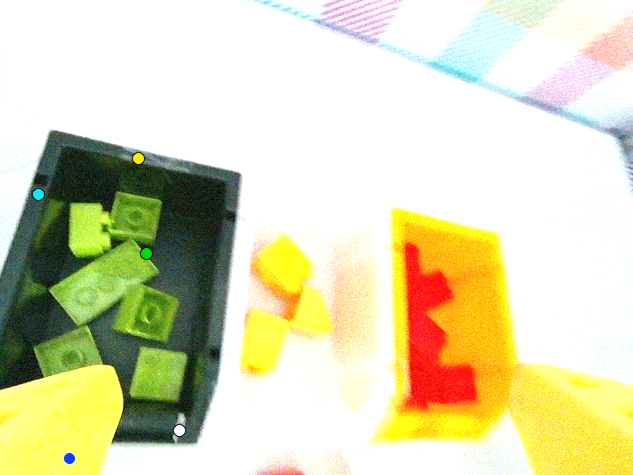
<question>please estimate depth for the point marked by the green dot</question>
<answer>30.4 cm</answer>
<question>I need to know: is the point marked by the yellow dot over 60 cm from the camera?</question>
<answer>no</answer>
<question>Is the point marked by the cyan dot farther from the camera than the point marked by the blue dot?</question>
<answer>yes</answer>
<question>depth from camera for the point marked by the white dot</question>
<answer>24.1 cm</answer>
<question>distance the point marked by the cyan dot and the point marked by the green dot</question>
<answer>9.5 cm</answer>
